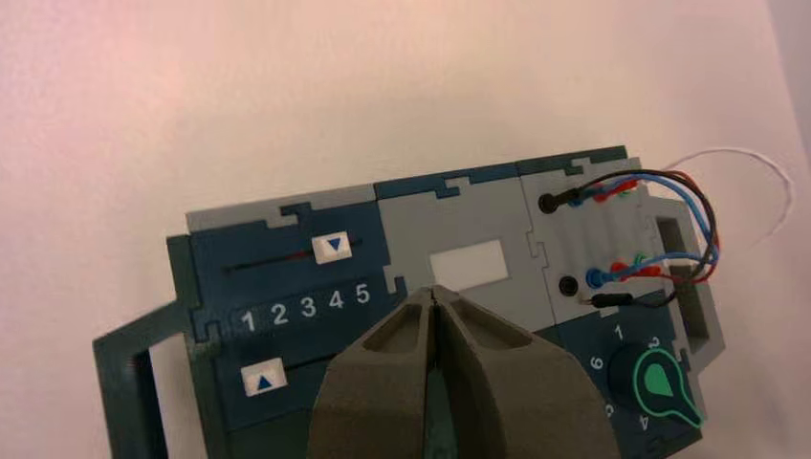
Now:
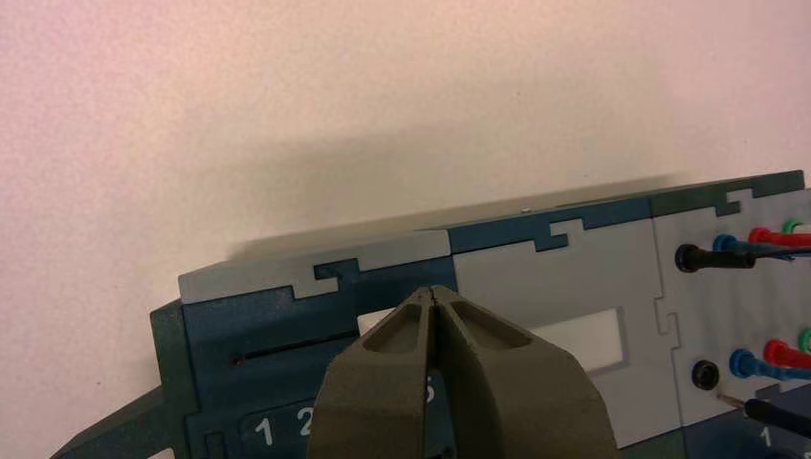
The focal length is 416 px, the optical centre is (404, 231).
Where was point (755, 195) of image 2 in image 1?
[592, 161]
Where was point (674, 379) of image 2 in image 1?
[546, 289]
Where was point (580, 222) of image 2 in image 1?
[467, 178]
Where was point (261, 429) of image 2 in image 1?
[246, 319]
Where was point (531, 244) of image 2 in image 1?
[433, 193]
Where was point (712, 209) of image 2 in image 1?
[562, 171]
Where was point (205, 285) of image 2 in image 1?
[204, 219]
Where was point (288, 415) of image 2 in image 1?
[265, 309]
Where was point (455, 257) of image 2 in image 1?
[379, 202]
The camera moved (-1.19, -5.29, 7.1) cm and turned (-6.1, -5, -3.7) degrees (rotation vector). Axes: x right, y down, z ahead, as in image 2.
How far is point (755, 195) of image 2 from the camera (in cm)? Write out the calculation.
Same point in image 1: (592, 161)
Lens distortion: small
Corrected for the turn = (592, 161) rotated by (6.1, 5, 3.7) degrees = (649, 125)
Parallax in x = 649 - 755 = -106 px
Pixels from centre = 649 - 404 = 245 px
Depth = (focal length * move right - pixels from centre * move ahead) / parallax = (416 * (-1.19) - 245 * 7.1) / (-106) = (-495.04 - 1739.5) / (-106) = -2234.54 / (-106) = 21.1 cm
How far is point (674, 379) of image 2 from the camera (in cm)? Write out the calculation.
Same point in image 1: (546, 289)
Lens distortion: small
Corrected for the turn = (546, 289) rotated by (6.1, 5, 3.7) degrees = (583, 256)
Parallax in y = 256 - 379 = -123 px
Pixels from centre = 256 - 231 = 25 px
Depth = (focal length * move down - pixels from centre * move ahead) / parallax = (416 * (-5.29) - 25 * 7.1) / (-123) = (-2200.64 - 177.5) / (-123) = -2378.14 / (-123) = 19.3 cm
